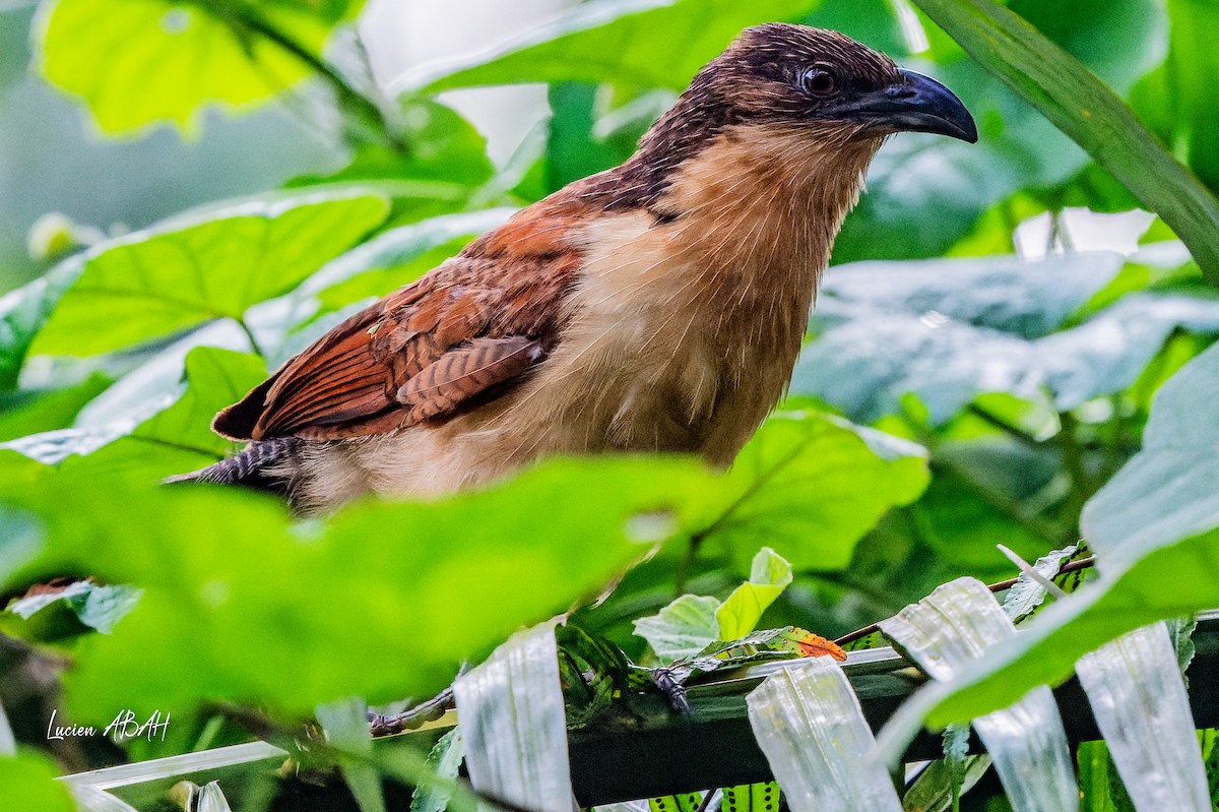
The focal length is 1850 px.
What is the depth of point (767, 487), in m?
0.574
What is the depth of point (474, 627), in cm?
28.4
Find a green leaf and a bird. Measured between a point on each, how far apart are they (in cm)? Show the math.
Green leaf: at (203, 268), depth ≈ 60.7 cm
Bird: at (602, 298), depth ≈ 51.5 cm
Gap across the image ≈ 13.2 cm
Depth gap = 60.7 − 51.5 = 9.2 cm
Distance = √(gap across the image² + depth gap²) = √(13.2² + 9.2²) = 16.1 cm
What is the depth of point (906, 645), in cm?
38.4
